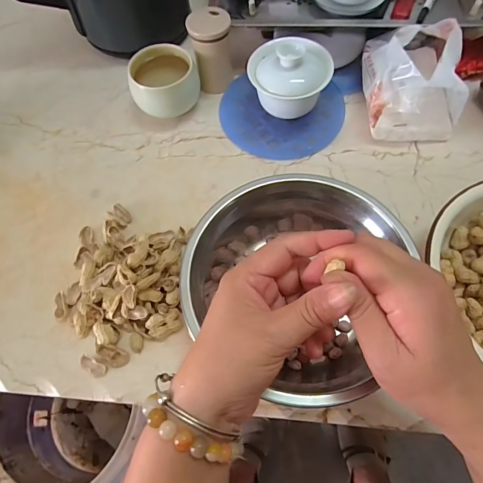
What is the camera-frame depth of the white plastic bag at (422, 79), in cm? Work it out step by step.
Opposite edges: (415, 24), (415, 141)
Real size across the view: about 13.5 cm
Apparent size = 141 - 24 = 117 px
Focal length: about 360 px
Depth = focal length * real size / apparent size = 360 * 13.5 / 117 = 41.5 cm
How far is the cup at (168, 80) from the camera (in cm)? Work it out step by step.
Opposite edges: (165, 43), (164, 118)
Real size across the view: about 9.2 cm
Apparent size = sqrt((165 - 164)^2 + (118 - 43)^2) = 75 px
Depth = focal length * real size / apparent size = 360 * 9.2 / 75 = 44.2 cm
